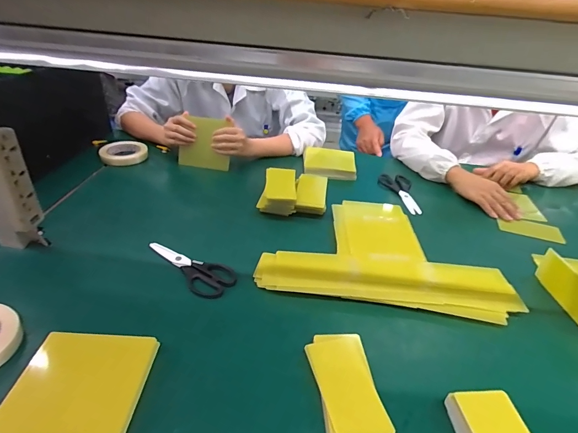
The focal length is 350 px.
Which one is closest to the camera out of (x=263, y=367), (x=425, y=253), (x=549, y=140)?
(x=263, y=367)

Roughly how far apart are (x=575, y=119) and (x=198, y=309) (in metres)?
1.165

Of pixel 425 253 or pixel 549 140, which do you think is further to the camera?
pixel 549 140

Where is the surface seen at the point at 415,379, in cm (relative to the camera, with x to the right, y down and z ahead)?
(17.2, 22.3, 48.1)

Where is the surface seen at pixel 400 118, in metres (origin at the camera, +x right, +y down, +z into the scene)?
(0.348, -0.307, 1.097)

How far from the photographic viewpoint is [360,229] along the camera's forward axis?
2.341 feet

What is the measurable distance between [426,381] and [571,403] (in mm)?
188

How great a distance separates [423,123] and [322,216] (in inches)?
19.56

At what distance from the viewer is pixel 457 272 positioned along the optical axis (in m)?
0.638

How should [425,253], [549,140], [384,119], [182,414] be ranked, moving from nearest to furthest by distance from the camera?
1. [182,414]
2. [425,253]
3. [549,140]
4. [384,119]

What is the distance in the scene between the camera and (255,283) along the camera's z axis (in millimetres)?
595

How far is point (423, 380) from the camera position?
0.481 m

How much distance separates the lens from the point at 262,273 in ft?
1.962

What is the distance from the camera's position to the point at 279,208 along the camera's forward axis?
757mm

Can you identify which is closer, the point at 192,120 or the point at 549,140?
the point at 192,120

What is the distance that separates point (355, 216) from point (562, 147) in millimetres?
773

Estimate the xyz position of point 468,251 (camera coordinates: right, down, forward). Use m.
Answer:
(0.366, 0.071, 0.718)

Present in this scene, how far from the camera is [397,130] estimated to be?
3.588ft

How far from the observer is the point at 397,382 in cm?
47.3

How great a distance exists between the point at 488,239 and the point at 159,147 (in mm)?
855

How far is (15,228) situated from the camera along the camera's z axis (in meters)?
0.585

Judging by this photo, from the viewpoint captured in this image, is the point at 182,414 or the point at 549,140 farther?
the point at 549,140

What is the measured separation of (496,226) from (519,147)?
445mm
